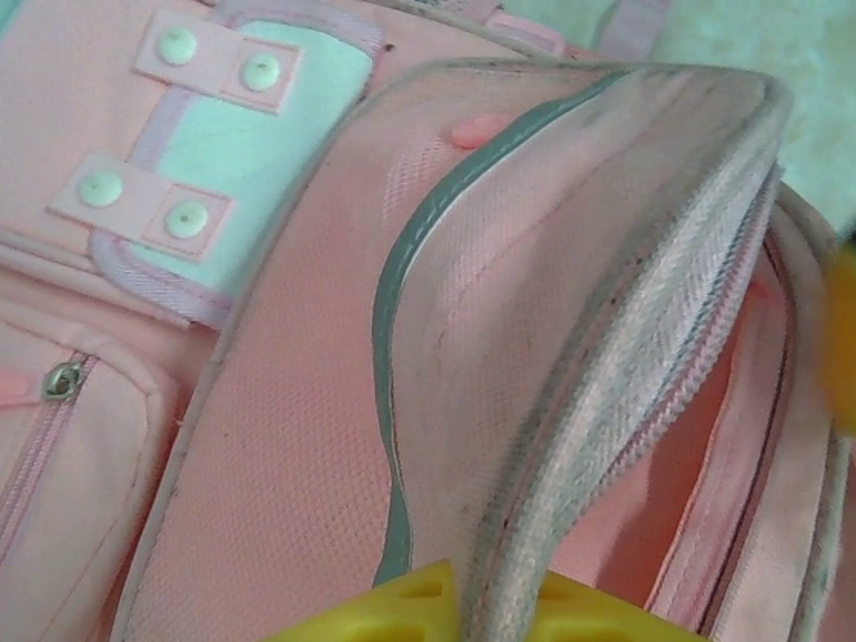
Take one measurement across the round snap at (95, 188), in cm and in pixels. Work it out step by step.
Real span ≈ 1.5 cm
Edge pixels: (77, 188), (122, 188)
Apparent span = 122 − 77 = 45 px
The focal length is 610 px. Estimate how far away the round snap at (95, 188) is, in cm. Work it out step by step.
Distance = focal length × real span ÷ apparent span = 610 × 1.5 ÷ 45 = 20.3 cm
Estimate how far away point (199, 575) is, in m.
0.170
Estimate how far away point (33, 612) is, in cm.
17.7
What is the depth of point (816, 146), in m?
0.323
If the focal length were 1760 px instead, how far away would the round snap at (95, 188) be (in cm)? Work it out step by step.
Distance = focal length × real span ÷ apparent span = 1760 × 1.5 ÷ 45 = 58.7 cm
